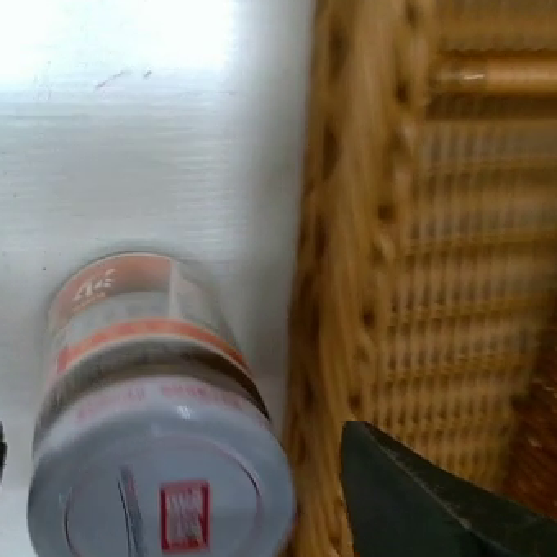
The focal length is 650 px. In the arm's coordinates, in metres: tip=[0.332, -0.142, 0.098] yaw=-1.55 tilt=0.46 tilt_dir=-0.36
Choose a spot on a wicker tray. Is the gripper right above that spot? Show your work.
Wicker tray: at (485, 313)
Going straight down, the gripper lands at: (167, 434)
Offset right in the picture: about 0.128 m
Offset up in the picture: about -0.009 m, after correcting for the viewing angle (in raw pixels, the point is above the landing spot)
Picture right, in the arm's axes = (cos(yaw), sin(yaw)) = (cos(-1.55), sin(-1.55)) = (0.021, -1.000)
Picture up, in the arm's axes = (-sin(yaw), cos(yaw)) = (1.000, 0.021)
Move = offset right * picture right + offset up * picture up = 0.128 * (0.021, -1.000) + (-0.009) * (1.000, 0.021) = (-0.006, -0.128) m
Goal = tip + move = (0.332, -0.142) + (-0.006, -0.128) = (0.326, -0.270) m
Length of the move = sqrt((-0.006)^2 + (-0.128)^2) = 0.128 m
Lined up (within 0.02 m)? 0.128 >= 0.02, so no
